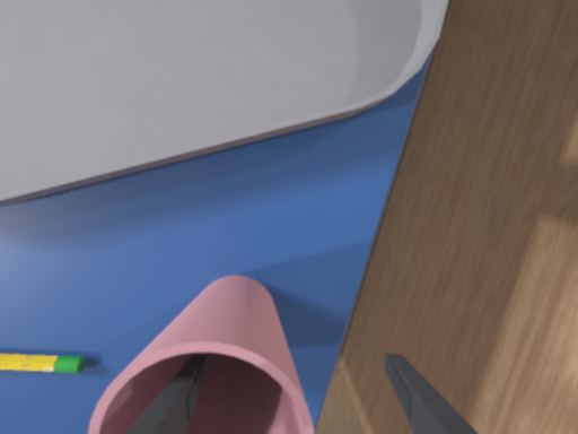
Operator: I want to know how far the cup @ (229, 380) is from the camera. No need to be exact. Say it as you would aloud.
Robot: One hundred eighty-three millimetres.
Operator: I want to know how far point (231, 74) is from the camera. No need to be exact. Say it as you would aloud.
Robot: One hundred ninety-five millimetres.
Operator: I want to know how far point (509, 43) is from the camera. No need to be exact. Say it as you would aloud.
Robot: Seven hundred twenty-seven millimetres.
